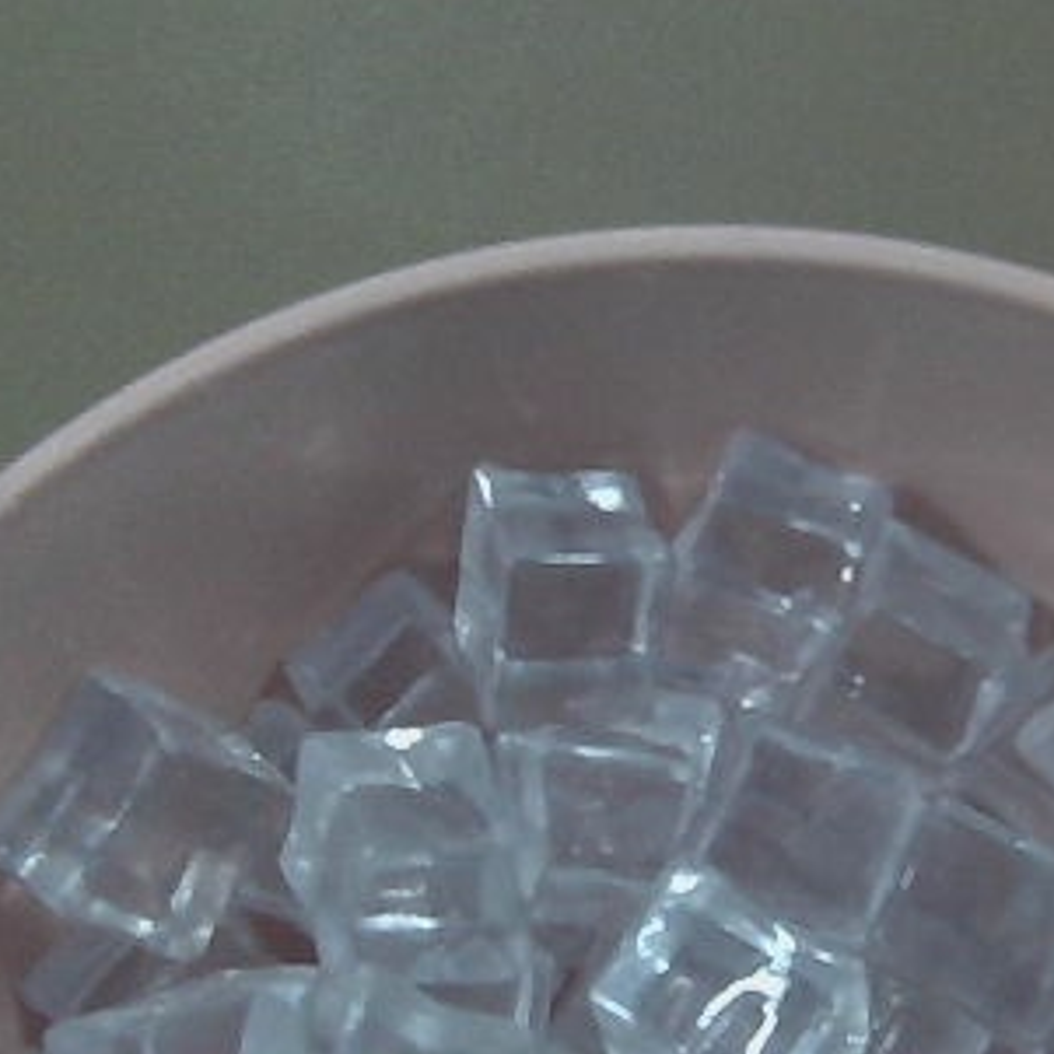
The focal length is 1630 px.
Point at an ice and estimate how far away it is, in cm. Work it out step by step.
Position in the image: (141, 810)
Edges: (77, 920), (216, 722)
Apparent size = sqrt((216 - 77)^2 + (920 - 722)^2) = 242 px
Actual size ≈ 2.6 cm
Depth = focal length * actual size / apparent size = 1630 * 2.6 / 242 = 17.5 cm
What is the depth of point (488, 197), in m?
0.268
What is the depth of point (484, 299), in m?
0.157
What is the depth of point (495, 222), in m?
0.267
